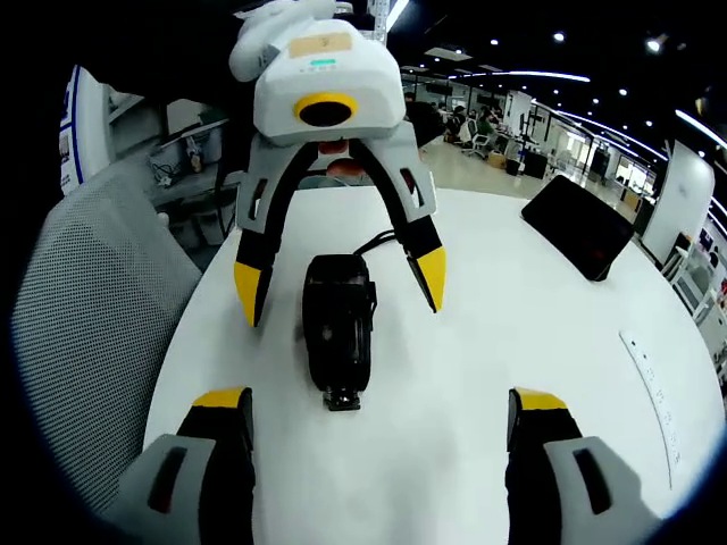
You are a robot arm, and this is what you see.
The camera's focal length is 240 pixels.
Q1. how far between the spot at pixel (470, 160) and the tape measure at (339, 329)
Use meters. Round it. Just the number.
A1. 4.69

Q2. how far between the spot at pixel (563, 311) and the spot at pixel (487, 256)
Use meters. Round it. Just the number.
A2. 0.14

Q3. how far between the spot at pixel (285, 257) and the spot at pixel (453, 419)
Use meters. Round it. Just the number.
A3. 0.27

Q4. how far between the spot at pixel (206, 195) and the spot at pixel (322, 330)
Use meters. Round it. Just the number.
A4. 1.51

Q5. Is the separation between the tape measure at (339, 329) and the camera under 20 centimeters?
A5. yes

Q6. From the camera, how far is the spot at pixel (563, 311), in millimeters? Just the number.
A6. 238

